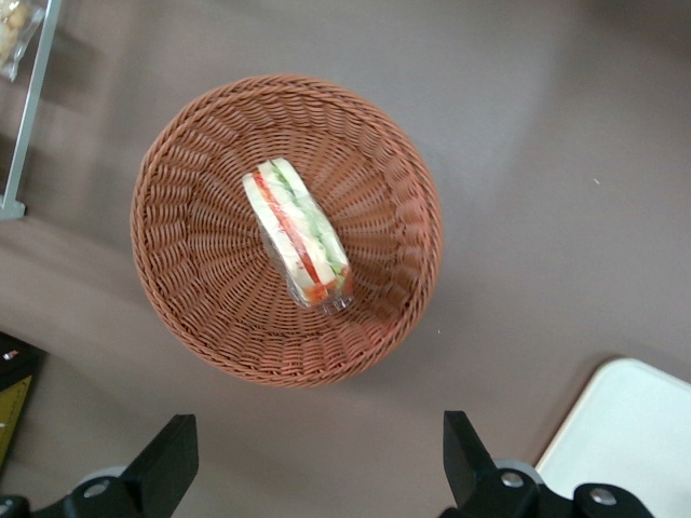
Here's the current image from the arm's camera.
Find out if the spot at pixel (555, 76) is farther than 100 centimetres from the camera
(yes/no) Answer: no
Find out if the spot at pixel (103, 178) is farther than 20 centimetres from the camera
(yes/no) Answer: yes
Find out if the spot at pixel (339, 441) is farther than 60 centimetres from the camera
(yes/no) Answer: no
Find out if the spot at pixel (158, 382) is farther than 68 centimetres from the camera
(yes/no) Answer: no
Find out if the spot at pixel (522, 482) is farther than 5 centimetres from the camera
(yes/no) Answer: yes
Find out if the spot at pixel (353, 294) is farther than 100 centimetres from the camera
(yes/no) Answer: no
